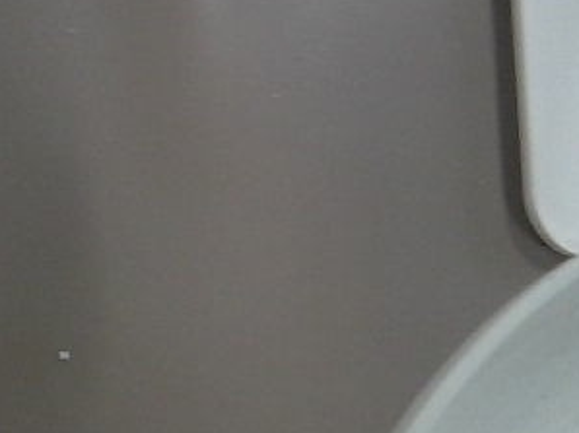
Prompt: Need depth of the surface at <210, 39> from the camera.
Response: 43.0 cm

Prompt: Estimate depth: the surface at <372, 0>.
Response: 47.6 cm

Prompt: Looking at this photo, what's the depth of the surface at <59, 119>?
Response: 38.8 cm

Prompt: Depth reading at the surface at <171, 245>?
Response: 40.1 cm

